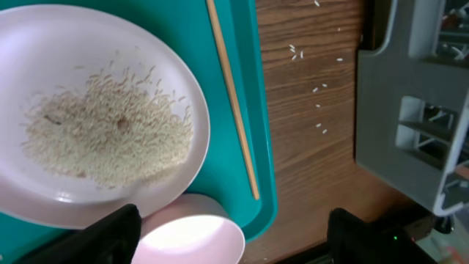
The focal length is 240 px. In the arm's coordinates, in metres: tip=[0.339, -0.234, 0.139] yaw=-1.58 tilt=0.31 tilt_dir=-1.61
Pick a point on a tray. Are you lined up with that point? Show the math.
Tray: pixel (174, 19)
Going straight down, the gripper lands at: (188, 105)
Error right in the picture ≈ -0.004 m
Error up in the picture ≈ 0.069 m
Picture right, in the arm's axes = (cos(yaw), sin(yaw)) = (cos(-1.58), sin(-1.58)) = (-0.009, -1.000)
Picture up, in the arm's axes = (-sin(yaw), cos(yaw)) = (1.000, -0.009)
Move = error right × picture right + error up × picture up = -0.004 × (-0.009, -1.000) + 0.069 × (1.000, -0.009) = (0.069, 0.003) m
New position = tip + move = (0.339, -0.234) + (0.069, 0.003) = (0.408, -0.231) m
Distance to move = √(0.069² + 0.003²) = 0.069 m
Lined up (within 0.02 m)? 0.069 ≥ 0.02, so no
